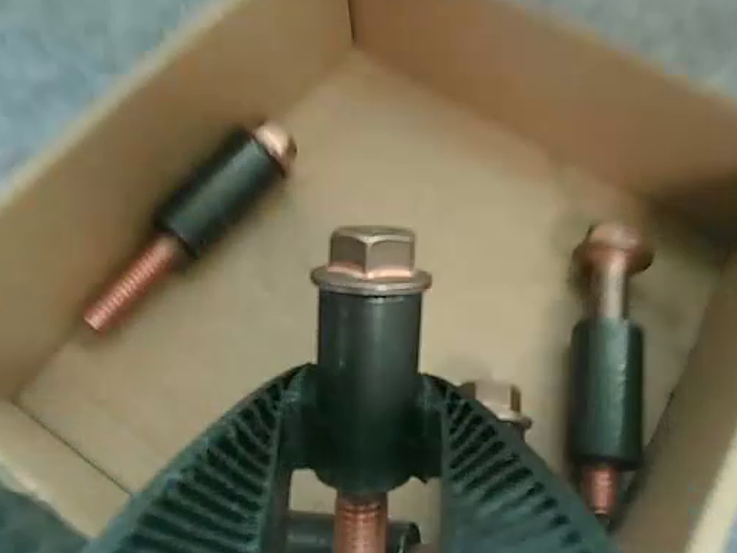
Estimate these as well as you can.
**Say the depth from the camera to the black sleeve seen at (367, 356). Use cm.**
10.8 cm

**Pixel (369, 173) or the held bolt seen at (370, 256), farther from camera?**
pixel (369, 173)

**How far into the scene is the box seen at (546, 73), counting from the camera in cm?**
18.2 cm

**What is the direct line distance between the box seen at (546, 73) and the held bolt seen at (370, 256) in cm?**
10.7 cm

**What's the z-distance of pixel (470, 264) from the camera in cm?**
19.1 cm

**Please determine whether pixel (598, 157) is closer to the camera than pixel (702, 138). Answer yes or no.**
no

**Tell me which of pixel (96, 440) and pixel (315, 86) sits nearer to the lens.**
pixel (96, 440)

